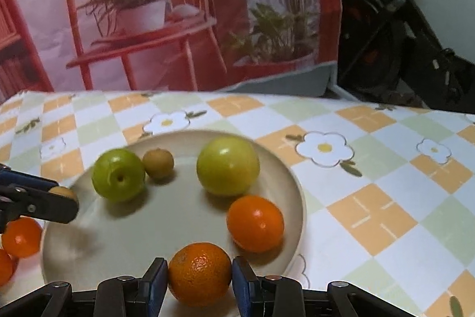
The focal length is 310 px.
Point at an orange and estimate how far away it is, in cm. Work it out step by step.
Pixel: (201, 269)
Edges: (199, 242), (199, 306)
Size in the image = 306 - 242 = 64 px
Actual size ≈ 3.1 cm
Depth = focal length * actual size / size in the image = 310 * 3.1 / 64 = 15.0 cm
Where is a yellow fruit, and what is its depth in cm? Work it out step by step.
Pixel: (157, 160)
Edges: (154, 149), (164, 178)
Size in the image = sqrt((164 - 154)^2 + (178 - 149)^2) = 31 px
Actual size ≈ 2.7 cm
Depth = focal length * actual size / size in the image = 310 * 2.7 / 31 = 27.0 cm
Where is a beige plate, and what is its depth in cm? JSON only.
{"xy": [110, 240], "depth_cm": 23.3}
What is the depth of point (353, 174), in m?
0.243
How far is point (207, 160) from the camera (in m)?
0.224
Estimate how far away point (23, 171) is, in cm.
34.1
